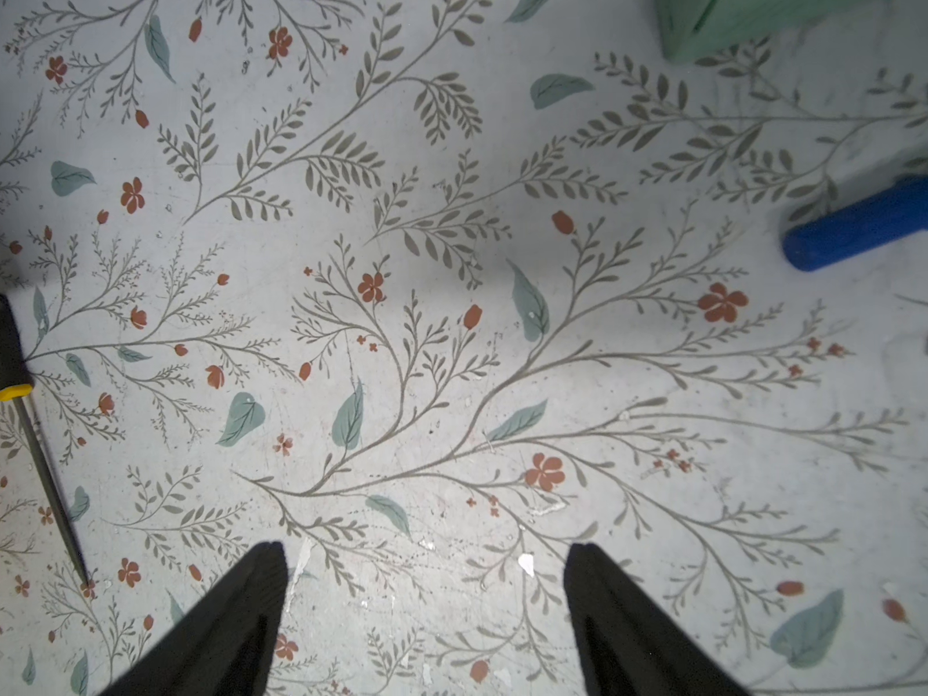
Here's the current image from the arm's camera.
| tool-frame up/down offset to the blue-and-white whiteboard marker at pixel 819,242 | Up by 0.057 meters |
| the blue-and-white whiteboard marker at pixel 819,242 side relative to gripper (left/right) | Right |
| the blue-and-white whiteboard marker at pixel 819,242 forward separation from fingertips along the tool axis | 0.067 meters |
